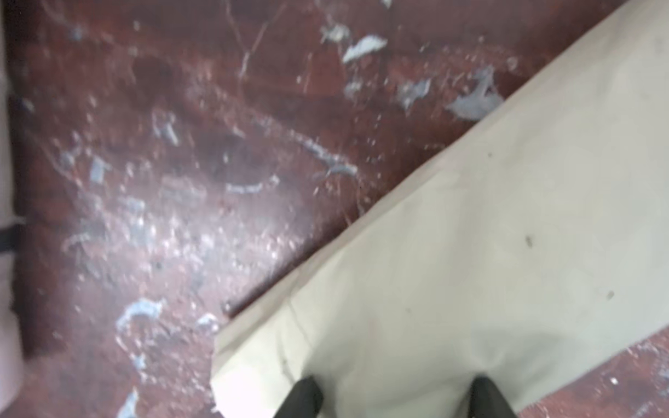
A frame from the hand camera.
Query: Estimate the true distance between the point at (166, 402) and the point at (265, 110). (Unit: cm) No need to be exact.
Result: Best guess: 10 centimetres.
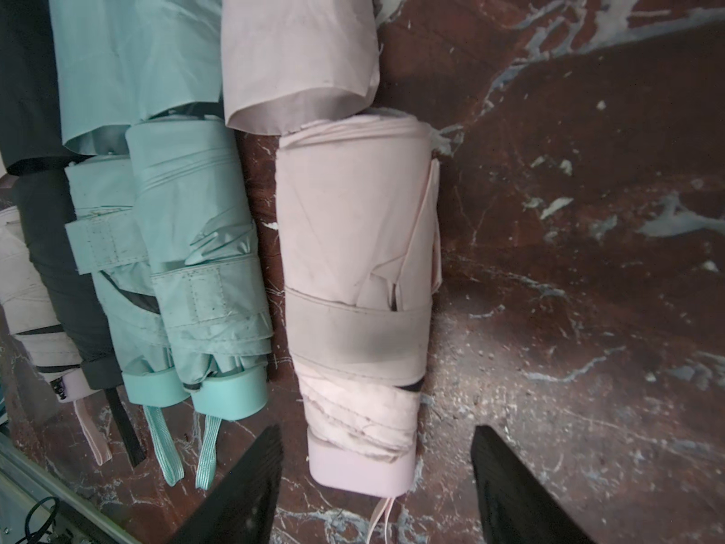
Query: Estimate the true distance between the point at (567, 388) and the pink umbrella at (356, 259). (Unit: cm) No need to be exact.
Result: Best guess: 10 centimetres.
